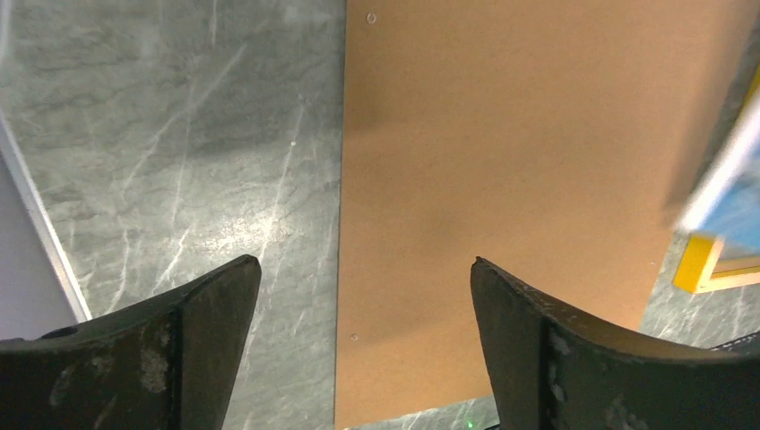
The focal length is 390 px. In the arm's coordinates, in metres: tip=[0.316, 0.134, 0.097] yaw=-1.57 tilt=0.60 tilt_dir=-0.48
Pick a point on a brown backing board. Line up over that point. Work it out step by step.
Brown backing board: at (531, 107)
Going straight down, the gripper lands at: (323, 194)
Error right in the image ≈ 0.137 m
Error up in the image ≈ 0.048 m
Image right, in the arm's axes = (cos(yaw), sin(yaw)) = (cos(-1.57), sin(-1.57)) = (0.001, -1.000)
Image up, in the arm's axes = (-sin(yaw), cos(yaw)) = (1.000, 0.001)
Move = error right · image right + error up · image up = 0.137 · (0.001, -1.000) + 0.048 · (1.000, 0.001) = (0.048, -0.137) m
Target = tip + move = (0.316, 0.134) + (0.048, -0.137) = (0.364, -0.003) m
Length of the move = √(0.048² + (-0.137)²) = 0.145 m
Lined up before the move (within 0.02 m)? 0.145 ≥ 0.02, so no
